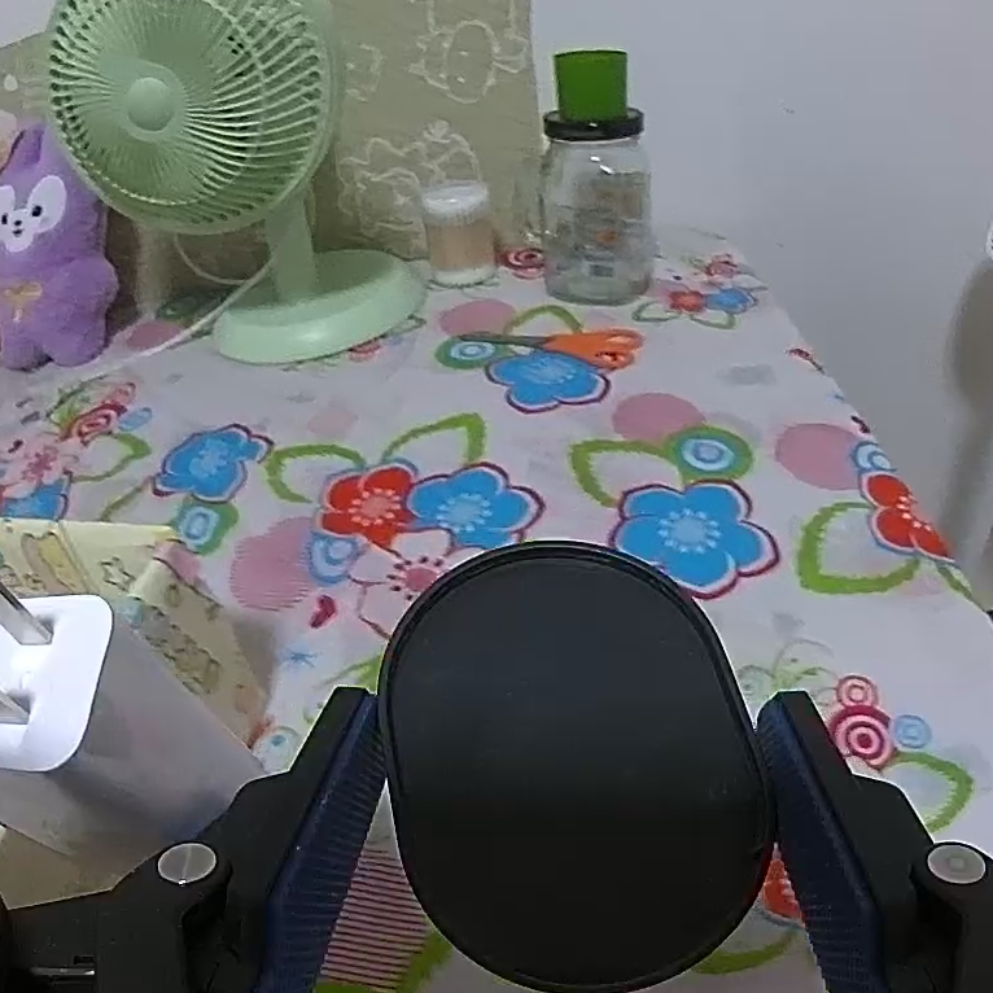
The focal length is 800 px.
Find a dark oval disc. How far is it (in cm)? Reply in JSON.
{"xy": [580, 795], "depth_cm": 11.0}
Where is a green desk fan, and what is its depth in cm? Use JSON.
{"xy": [191, 57], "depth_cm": 37.4}
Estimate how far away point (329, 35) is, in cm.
39.3
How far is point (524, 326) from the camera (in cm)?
57.0
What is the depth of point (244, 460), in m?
0.447
